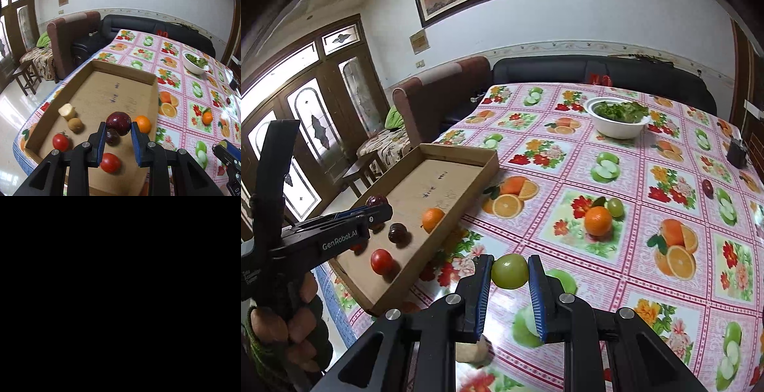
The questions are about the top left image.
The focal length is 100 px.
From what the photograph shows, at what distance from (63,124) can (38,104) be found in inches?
55.70

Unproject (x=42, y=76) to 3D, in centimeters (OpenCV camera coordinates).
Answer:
(-143.5, -40.3, 149.9)

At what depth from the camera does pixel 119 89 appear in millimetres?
273

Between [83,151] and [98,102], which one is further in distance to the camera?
[98,102]

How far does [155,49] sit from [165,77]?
21.4 cm

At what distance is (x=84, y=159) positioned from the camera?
0.061 meters

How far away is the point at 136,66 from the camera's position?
358 mm

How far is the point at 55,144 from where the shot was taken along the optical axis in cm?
14.0

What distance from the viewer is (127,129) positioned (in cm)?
11.4

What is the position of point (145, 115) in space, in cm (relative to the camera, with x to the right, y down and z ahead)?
(5.5, 3.9, 22.7)

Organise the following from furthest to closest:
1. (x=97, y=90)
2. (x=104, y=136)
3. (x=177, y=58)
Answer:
(x=177, y=58), (x=97, y=90), (x=104, y=136)

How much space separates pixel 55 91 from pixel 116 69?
0.627 feet

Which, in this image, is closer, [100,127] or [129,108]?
[100,127]

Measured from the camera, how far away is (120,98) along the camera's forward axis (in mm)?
252

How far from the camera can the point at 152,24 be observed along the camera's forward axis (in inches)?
45.18

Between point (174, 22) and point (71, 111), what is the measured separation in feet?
5.827

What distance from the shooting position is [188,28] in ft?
3.467

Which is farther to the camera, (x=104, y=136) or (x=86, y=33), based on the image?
(x=86, y=33)

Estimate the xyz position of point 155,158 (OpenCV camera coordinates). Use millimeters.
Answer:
(24, 43, 61)

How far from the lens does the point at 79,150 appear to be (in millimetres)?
68

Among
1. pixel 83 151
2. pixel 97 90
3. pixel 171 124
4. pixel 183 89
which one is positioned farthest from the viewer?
pixel 183 89

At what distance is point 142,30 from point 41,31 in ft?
9.504

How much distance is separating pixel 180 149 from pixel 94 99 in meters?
0.213
